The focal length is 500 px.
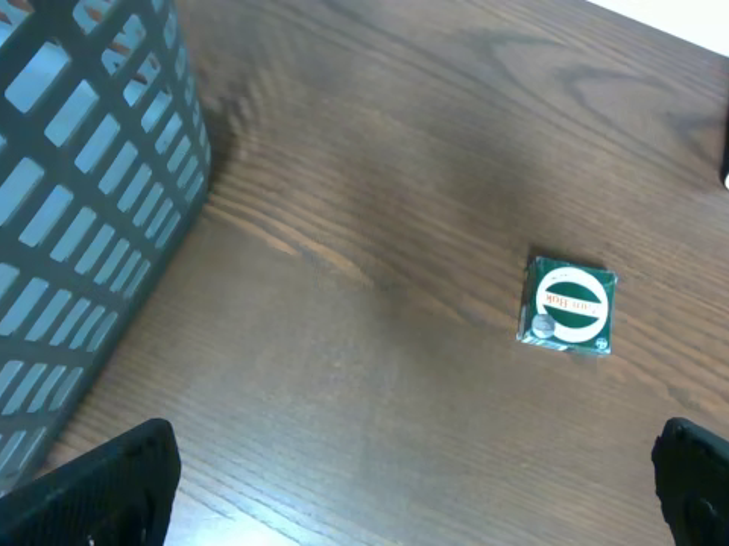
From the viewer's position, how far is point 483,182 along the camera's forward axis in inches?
16.00

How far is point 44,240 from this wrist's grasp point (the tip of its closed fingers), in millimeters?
190

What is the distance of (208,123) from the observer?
1.367 ft

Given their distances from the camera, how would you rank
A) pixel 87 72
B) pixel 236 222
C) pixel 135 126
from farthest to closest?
1. pixel 236 222
2. pixel 135 126
3. pixel 87 72

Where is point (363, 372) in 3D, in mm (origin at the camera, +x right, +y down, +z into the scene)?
(0, 72, 361)

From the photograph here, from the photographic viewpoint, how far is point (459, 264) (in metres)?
0.39

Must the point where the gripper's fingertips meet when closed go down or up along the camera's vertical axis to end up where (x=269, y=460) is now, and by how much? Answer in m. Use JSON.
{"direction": "down", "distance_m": 0.094}

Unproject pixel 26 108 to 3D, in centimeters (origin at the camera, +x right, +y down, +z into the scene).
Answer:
(-11.2, -5.5, 17.5)

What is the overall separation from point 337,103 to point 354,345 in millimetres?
207

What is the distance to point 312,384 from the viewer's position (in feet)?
1.18

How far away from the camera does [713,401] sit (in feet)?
1.17

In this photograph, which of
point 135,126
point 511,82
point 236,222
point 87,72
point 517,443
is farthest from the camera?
point 511,82

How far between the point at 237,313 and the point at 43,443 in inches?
5.40

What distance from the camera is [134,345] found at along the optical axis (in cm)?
36.4

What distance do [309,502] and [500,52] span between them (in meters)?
0.41

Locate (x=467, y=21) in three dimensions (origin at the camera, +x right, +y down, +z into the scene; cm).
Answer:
(9.7, -23.6, 45.4)

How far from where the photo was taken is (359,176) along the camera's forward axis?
0.41m

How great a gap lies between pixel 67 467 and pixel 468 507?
1.025 feet

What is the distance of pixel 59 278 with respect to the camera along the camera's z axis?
237 millimetres

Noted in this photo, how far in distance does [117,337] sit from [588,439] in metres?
0.34

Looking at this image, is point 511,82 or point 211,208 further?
point 511,82

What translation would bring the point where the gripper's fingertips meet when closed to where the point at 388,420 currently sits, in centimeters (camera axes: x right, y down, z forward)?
(0.9, 7.2, 25.7)

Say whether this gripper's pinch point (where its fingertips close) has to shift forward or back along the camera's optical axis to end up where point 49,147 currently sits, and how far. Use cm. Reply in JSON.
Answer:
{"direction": "forward", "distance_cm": 9.8}

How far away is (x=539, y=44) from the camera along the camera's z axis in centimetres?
44.9

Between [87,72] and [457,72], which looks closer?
[87,72]

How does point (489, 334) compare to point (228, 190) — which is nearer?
point (489, 334)

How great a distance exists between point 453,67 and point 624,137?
0.549ft
